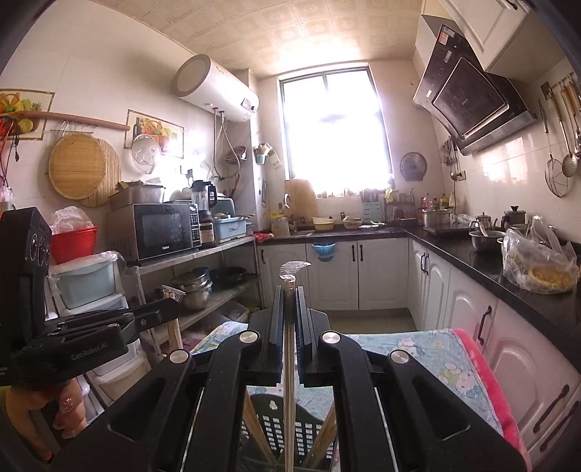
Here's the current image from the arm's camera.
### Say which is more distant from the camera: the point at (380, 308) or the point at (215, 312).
The point at (380, 308) is deeper.

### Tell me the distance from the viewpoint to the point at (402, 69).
Around 1.75 metres.

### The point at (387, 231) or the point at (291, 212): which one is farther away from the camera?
The point at (291, 212).

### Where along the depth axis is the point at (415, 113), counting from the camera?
That's 1.80 metres.

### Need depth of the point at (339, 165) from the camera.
About 2.24 metres.

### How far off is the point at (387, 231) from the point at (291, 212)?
About 0.99 metres.

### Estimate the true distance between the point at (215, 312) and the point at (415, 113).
They're about 2.64 metres apart.

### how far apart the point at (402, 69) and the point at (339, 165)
About 1.48 metres.

